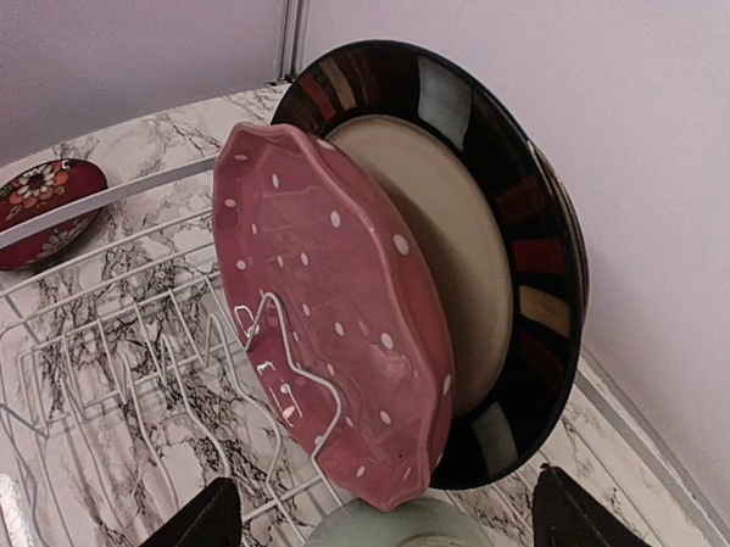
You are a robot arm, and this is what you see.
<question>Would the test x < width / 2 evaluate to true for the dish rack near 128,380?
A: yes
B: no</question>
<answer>A</answer>
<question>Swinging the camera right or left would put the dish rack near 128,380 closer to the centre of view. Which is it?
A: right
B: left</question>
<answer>B</answer>
